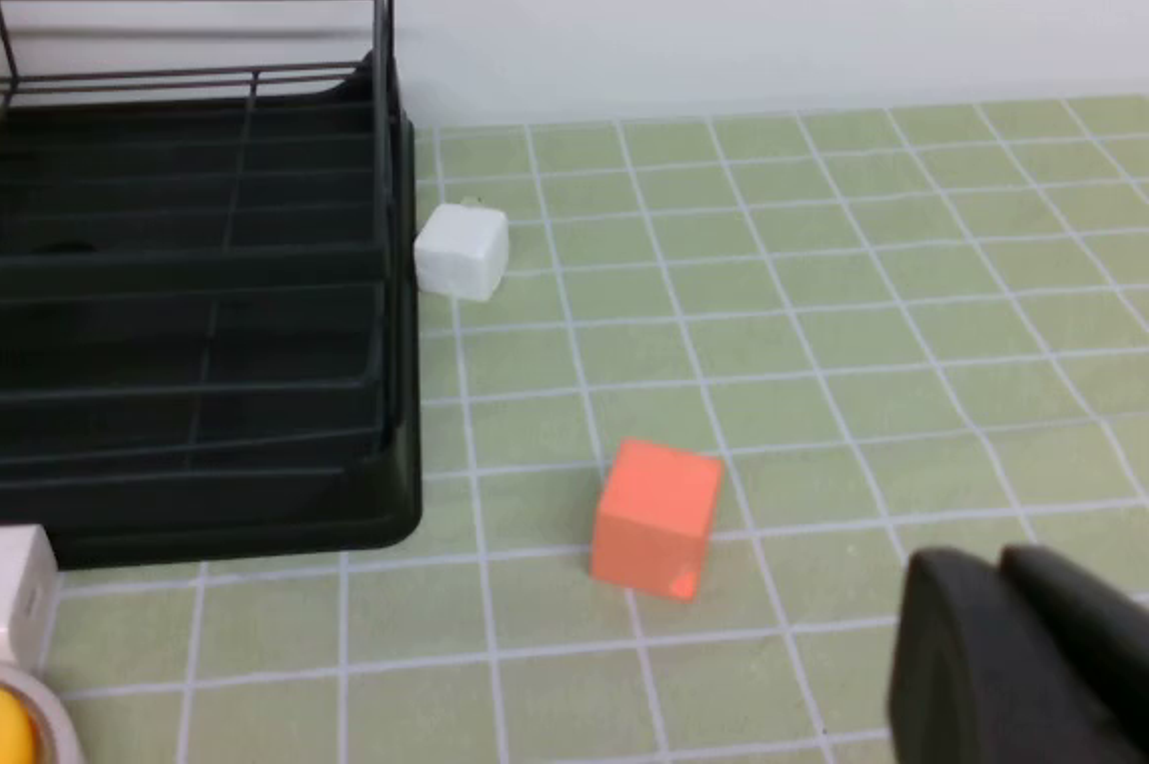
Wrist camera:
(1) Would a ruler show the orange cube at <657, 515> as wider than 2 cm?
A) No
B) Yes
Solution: B
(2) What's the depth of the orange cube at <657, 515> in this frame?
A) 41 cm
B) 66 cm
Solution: A
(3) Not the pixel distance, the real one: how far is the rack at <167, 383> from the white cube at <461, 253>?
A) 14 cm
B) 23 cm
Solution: A
